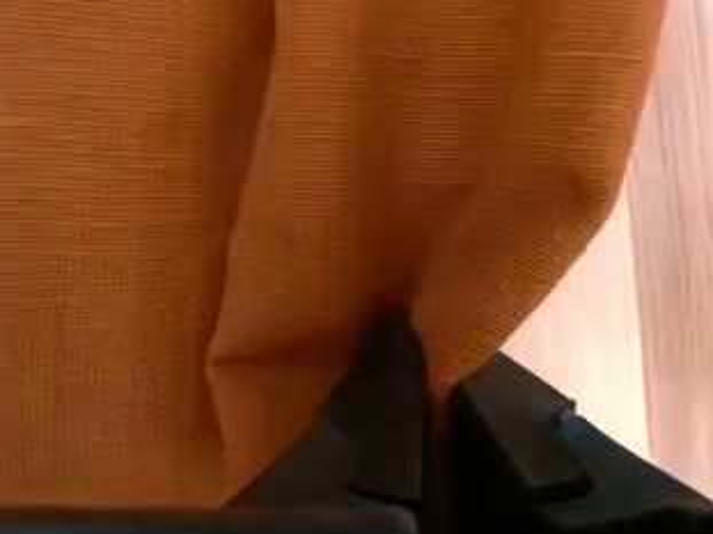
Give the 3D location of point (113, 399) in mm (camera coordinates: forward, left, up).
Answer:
(93, 30, -16)

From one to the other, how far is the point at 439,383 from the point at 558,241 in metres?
0.03

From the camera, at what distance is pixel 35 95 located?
8.2cm

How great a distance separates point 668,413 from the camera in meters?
0.14

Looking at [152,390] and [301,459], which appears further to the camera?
[152,390]

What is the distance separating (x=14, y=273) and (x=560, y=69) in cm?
7.2

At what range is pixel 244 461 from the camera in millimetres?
99

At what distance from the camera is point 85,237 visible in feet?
0.29

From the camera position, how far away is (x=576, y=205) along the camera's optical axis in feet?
0.32

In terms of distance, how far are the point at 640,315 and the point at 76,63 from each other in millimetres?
103

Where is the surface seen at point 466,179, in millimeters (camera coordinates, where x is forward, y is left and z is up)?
(102, -15, 12)

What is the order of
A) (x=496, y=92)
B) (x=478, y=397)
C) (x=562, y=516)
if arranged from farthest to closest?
(x=496, y=92), (x=478, y=397), (x=562, y=516)

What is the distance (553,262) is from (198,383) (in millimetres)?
49

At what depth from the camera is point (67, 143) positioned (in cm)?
8.5

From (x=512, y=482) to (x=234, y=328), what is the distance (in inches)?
1.76

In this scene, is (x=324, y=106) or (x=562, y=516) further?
(x=324, y=106)

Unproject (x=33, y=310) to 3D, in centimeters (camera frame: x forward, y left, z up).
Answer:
(8.6, 3.8, -0.5)

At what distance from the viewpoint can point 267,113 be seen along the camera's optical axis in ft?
0.31

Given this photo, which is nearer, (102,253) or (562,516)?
(562,516)

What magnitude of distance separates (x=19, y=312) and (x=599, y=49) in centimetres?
7.9

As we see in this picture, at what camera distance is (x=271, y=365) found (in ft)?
0.33

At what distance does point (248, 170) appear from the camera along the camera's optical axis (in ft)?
0.32

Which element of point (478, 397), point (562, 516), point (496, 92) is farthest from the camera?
point (496, 92)
